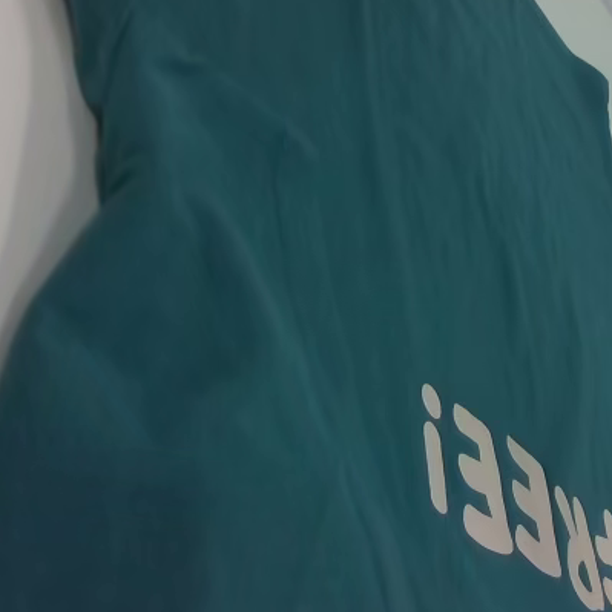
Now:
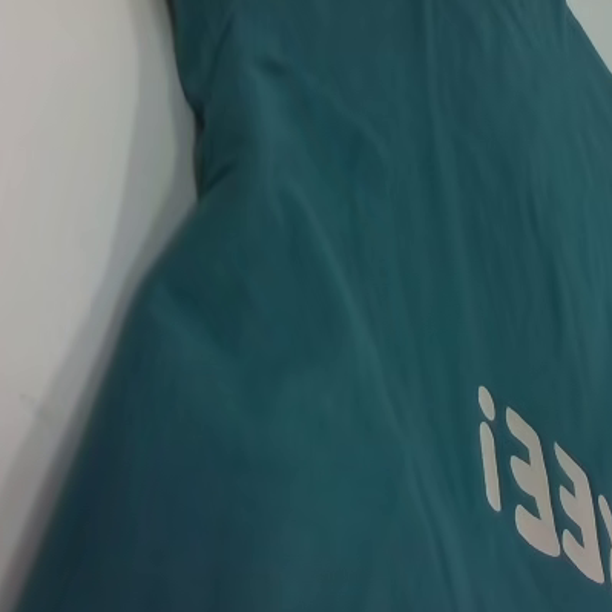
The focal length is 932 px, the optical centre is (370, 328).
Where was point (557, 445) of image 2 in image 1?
[510, 439]
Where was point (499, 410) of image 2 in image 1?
[445, 407]
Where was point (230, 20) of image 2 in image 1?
[129, 19]
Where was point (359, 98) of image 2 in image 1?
[287, 92]
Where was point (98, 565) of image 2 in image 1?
out of view
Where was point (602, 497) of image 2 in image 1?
[558, 488]
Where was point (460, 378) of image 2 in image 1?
[401, 377]
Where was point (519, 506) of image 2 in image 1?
[467, 506]
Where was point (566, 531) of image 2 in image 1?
[520, 527]
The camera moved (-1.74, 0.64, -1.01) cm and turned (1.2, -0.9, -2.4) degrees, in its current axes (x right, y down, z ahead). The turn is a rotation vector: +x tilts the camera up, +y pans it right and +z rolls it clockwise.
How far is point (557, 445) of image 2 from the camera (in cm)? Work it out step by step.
Same point in image 1: (510, 439)
Lens distortion: small
Corrected for the turn = (510, 439) rotated by (-1.2, 0.9, 2.4) degrees = (520, 465)
Disparity in x = 520 − 557 = -37 px
Pixels from centre = 520 − 370 = 150 px
Depth = (focal length × move right − pixels from centre × move ahead) ÷ disparity = (932 × (-1.74) − 150 × (-1.01)) ÷ (-37) = (-1621.68 − (-151.5)) ÷ (-37) = -1470.18 ÷ (-37) = 39.7 cm
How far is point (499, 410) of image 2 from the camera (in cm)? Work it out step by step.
Same point in image 1: (445, 407)
Lens distortion: small
Corrected for the turn = (445, 407) rotated by (-1.2, 0.9, 2.4) degrees = (456, 430)
Disparity in x = 456 − 499 = -43 px
Pixels from centre = 456 − 370 = 86 px
Depth = (focal length × move right − pixels from centre × move ahead) ÷ disparity = (932 × (-1.74) − 86 × (-1.01)) ÷ (-43) = (-1621.68 − (-86.86)) ÷ (-43) = -1534.82 ÷ (-43) = 35.7 cm
